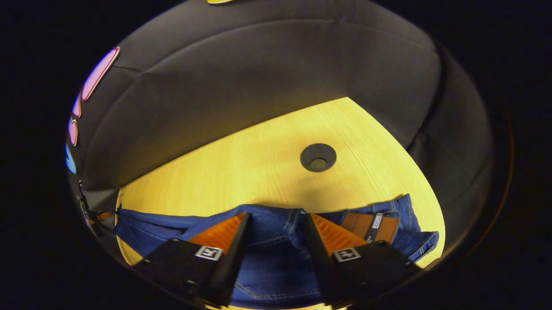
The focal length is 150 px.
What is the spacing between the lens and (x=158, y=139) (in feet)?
0.72

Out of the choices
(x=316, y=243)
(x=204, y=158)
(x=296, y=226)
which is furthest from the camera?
(x=204, y=158)

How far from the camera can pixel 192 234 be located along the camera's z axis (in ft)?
0.48

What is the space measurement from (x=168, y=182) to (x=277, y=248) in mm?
289

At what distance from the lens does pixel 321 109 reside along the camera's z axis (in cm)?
27.3

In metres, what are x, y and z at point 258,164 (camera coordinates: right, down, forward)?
(-0.029, 0.018, 0.233)

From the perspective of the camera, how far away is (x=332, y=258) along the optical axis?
0.06 metres

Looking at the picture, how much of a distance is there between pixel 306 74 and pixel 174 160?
0.36m

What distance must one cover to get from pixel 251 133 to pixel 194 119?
11.6 centimetres

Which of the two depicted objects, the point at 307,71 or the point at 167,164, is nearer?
the point at 307,71

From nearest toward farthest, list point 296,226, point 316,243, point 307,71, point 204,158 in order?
point 316,243
point 296,226
point 307,71
point 204,158

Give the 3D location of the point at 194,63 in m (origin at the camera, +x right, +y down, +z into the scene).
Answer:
(-0.108, -0.140, 0.131)

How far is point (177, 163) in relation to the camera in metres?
0.29

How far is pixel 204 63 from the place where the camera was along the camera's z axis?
0.449 feet

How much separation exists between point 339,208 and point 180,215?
0.881 feet

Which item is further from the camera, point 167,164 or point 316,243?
point 167,164

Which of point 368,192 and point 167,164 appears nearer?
point 368,192

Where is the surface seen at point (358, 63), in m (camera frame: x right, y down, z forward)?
(0.163, -0.203, 0.189)

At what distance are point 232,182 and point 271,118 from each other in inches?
6.39

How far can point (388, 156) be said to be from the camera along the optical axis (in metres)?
0.18

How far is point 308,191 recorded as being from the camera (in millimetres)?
186

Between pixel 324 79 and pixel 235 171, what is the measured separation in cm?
24.6

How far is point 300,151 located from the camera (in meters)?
0.23
